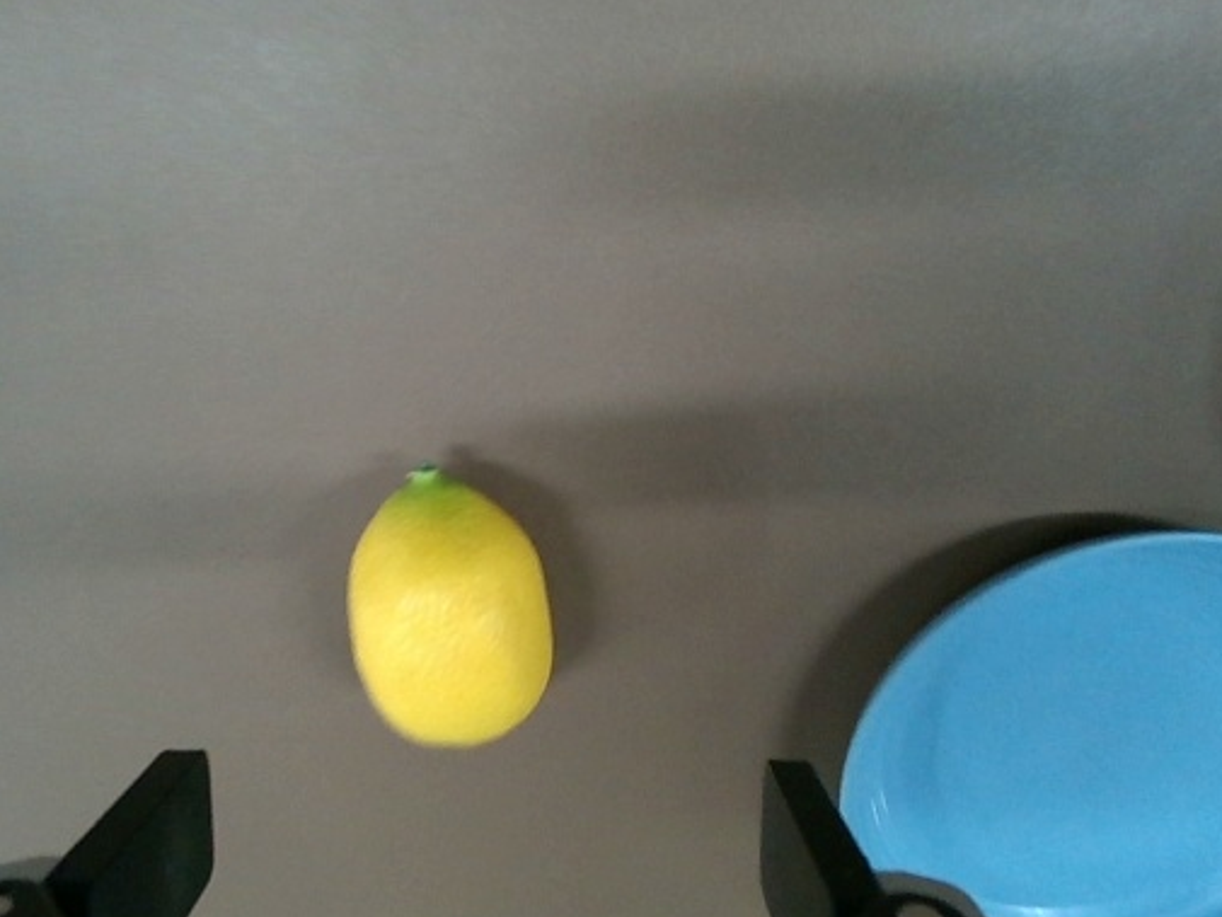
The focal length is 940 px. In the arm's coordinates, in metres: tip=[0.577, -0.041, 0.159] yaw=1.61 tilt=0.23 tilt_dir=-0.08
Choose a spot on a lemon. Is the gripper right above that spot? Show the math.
Lemon: at (451, 613)
Spot straight below the gripper: (524, 518)
Gap right in the image ≈ -0.020 m
Gap up in the image ≈ -0.017 m
Image right, in the arm's axes = (cos(yaw), sin(yaw)) = (cos(1.61), sin(1.61)) = (-0.039, 0.999)
Image up, in the arm's axes = (-sin(yaw), cos(yaw)) = (-0.999, -0.039)
Move = gap right × image right + gap up × image up = -0.020 × (-0.039, 0.999) + (-0.017) × (-0.999, -0.039) = (0.018, -0.019) m
Goal = tip + move = (0.577, -0.041) + (0.018, -0.019) = (0.595, -0.060) m
Length of the move = √(0.018² + (-0.019)²) = 0.026 m
Lined up (within 0.02 m)? 0.026 ≥ 0.02, so no
